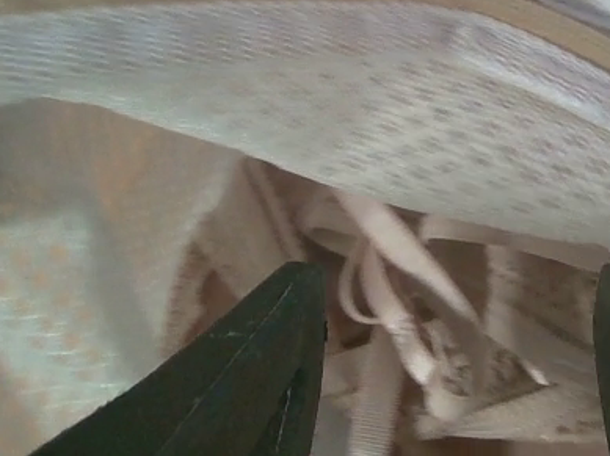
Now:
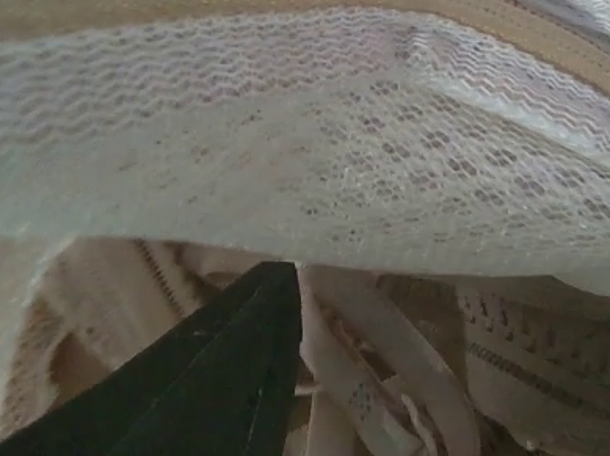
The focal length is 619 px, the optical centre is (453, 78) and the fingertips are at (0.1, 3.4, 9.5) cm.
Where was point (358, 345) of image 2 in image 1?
[408, 293]
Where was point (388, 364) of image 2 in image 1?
[429, 308]
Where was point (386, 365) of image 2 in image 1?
[428, 309]
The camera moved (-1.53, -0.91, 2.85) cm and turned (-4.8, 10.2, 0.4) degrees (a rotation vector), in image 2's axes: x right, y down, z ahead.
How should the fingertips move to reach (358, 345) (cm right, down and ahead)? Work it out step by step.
Match in image 1: (408, 293)
Lens distortion: small
With the camera's turn undone = (408, 293) rotated by (4.8, -10.2, -0.4) degrees = (298, 242)
Parallax in y = 242 − 345 = -103 px
Pixels from centre = 242 − 78 = 164 px
Depth = (focal length × move down − pixels from centre × move ahead) ÷ parallax = (619 × (-0.91) − 164 × 2.85) ÷ (-103) = (-563.29 − 467.4) ÷ (-103) = -1030.69 ÷ (-103) = 10.0 cm
Right of the camera = (x − centre x) × depth ÷ focal length = (358 − 453) × 10.0 ÷ 619 = -1.5 cm
Down from the camera = (y − centre y) × depth ÷ focal length = (345 − 78) × 10.0 ÷ 619 = 4.3 cm
Offset = (right, down, depth) − fingertips = (-1.5, 4.3, 10.0) − (0.1, 3.4, 9.5) = (-1.6, 0.9, 0.5) cm
Would the fingertips close on that exact spot? maybe
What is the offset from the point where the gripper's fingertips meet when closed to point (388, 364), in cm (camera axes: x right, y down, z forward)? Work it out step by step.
Match in image 1: (429, 308)
Lens distortion: small
With the camera's turn undone = (429, 308) rotated by (4.8, -10.2, -0.4) degrees = (320, 256)
Parallax in y = 256 − 364 = -108 px
Pixels from centre = 256 − 78 = 178 px
Depth = (focal length × move down − pixels from centre × move ahead) ÷ parallax = (619 × (-0.91) − 178 × 2.85) ÷ (-108) = (-563.29 − 507.3) ÷ (-108) = -1070.59 ÷ (-108) = 9.9 cm
Right of the camera = (x − centre x) × depth ÷ focal length = (388 − 453) × 9.9 ÷ 619 = -1.0 cm
Down from the camera = (y − centre y) × depth ÷ focal length = (364 − 78) × 9.9 ÷ 619 = 4.6 cm
Offset = (right, down, depth) − fingertips = (-1.0, 4.6, 9.9) − (0.1, 3.4, 9.5) = (-1.1, 1.2, 0.4) cm
Would the fingertips close on that exact spot? maybe
